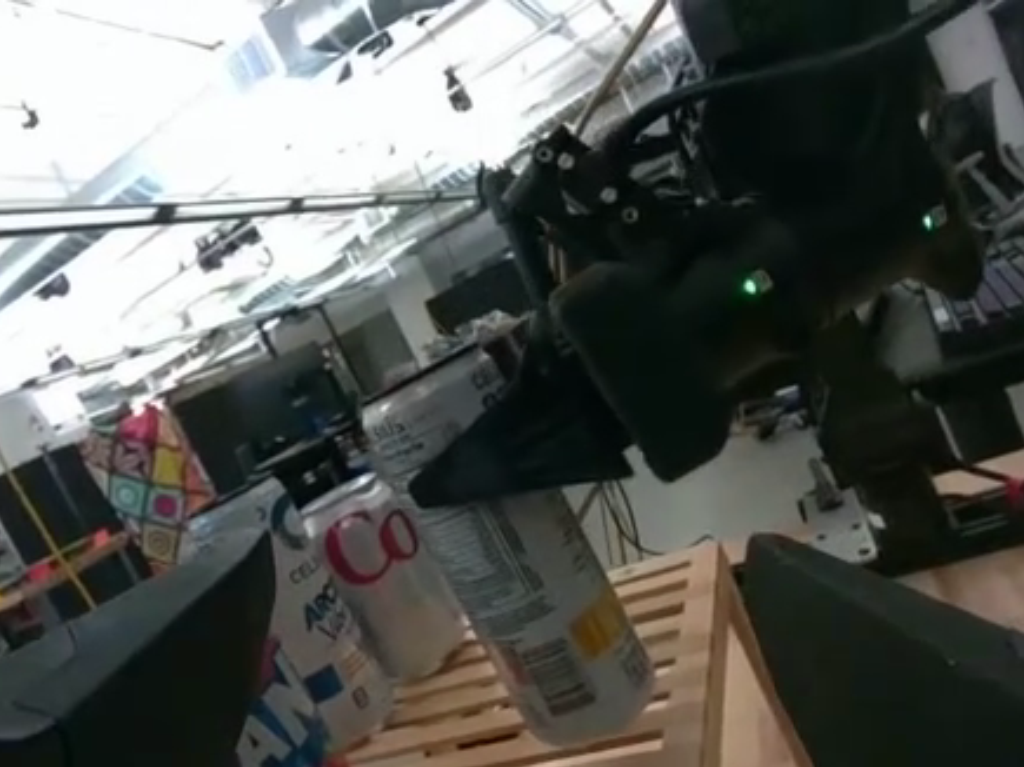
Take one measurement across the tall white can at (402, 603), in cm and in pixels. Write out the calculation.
Real size ≈ 12.4 cm
Endpoints: (341, 488), (437, 667)
Size in the image = √((437 − 341)² + (667 − 488)²) = 203 px
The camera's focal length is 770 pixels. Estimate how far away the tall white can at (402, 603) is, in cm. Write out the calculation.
Depth = focal length × real size ÷ size in the image = 770 × 12.4 ÷ 203 = 47.0 cm
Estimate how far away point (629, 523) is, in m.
1.38
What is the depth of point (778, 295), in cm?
25.4
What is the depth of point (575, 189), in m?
0.26
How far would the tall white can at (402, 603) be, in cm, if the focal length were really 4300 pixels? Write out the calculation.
Depth = focal length × real size ÷ size in the image = 4300 × 12.4 ÷ 203 = 262.7 cm
